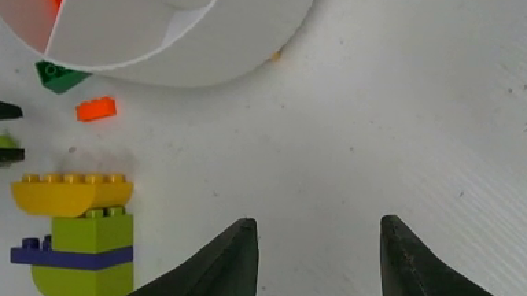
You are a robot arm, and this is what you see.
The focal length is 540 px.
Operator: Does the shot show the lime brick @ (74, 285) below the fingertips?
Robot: Yes
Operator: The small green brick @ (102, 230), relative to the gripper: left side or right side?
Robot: Left
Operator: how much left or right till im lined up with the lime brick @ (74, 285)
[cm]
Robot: 14.2 centimetres to the left
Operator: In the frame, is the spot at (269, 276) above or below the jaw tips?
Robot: Below
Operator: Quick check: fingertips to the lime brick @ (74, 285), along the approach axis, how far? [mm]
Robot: Roughly 59 millimetres
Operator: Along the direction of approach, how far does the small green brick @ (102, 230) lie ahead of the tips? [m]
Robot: Roughly 0.083 metres
